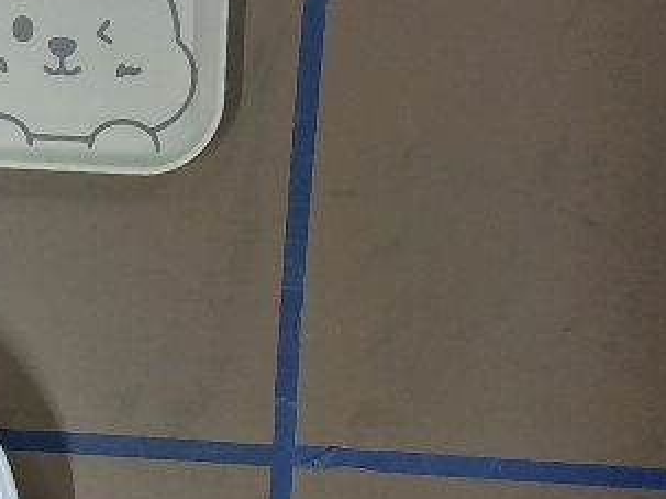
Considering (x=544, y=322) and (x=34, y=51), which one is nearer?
(x=34, y=51)

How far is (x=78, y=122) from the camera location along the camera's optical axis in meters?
0.44

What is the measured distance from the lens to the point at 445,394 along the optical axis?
18.36 inches

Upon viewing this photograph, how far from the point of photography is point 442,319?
0.47 meters

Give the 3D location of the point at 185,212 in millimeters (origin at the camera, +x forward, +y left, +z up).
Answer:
(452, 65, 17)

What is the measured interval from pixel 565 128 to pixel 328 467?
0.18 metres

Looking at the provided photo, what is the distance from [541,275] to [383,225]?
0.244ft

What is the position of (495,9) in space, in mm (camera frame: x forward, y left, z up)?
(463, -69, 102)

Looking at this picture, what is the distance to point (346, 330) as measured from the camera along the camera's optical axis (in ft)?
1.51

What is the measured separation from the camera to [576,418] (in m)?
0.47

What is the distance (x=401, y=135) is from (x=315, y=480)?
159mm

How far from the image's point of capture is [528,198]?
46.7 centimetres

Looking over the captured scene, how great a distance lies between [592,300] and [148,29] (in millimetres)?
229

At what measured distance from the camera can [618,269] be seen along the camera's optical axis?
473 millimetres

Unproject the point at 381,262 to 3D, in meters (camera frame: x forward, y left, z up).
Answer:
(0.462, -0.021, -0.006)

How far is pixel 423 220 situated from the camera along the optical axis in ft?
1.52

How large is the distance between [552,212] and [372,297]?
0.09 metres

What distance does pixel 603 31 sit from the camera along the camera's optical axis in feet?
1.54
